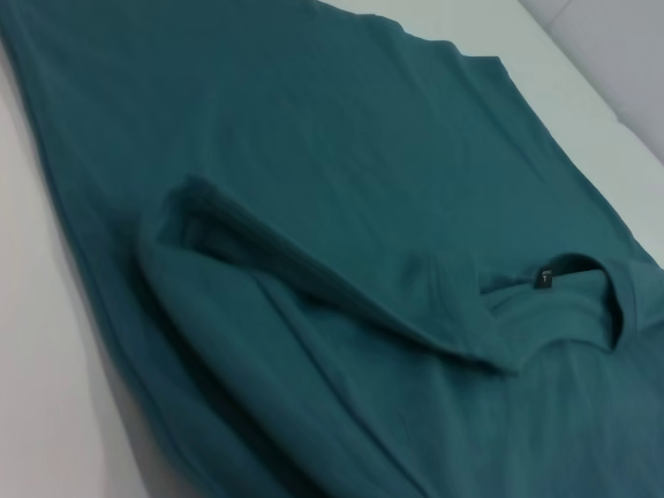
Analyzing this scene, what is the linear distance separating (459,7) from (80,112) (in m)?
0.62

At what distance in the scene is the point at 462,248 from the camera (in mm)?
432

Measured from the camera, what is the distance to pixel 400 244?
1.297 feet

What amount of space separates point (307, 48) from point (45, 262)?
29.4 centimetres

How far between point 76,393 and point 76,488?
3.1cm

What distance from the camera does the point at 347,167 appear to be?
0.42 metres

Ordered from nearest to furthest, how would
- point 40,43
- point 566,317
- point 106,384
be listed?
point 106,384 < point 40,43 < point 566,317

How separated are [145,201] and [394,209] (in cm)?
16.9

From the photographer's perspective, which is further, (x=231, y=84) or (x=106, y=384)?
(x=231, y=84)

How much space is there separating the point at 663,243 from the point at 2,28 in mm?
606

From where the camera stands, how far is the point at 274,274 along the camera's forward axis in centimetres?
30.8

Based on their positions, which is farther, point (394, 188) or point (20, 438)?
point (394, 188)

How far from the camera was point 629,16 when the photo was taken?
3.133 feet

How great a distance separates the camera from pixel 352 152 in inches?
17.04

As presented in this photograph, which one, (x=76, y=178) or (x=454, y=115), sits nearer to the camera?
(x=76, y=178)

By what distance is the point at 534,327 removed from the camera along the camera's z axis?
0.41m

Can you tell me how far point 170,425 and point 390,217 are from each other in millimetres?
211

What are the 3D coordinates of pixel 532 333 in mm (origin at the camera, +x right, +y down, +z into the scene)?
(114, 48, 405)

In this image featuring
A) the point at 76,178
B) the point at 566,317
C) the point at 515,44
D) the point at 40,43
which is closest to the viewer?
the point at 76,178

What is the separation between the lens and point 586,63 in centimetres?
100.3

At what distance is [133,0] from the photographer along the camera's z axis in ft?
1.30

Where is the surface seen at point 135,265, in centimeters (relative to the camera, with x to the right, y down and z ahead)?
(-7.6, 0.6, 27.1)

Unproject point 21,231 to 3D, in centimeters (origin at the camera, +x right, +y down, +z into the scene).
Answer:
(-11.0, -0.6, 25.0)
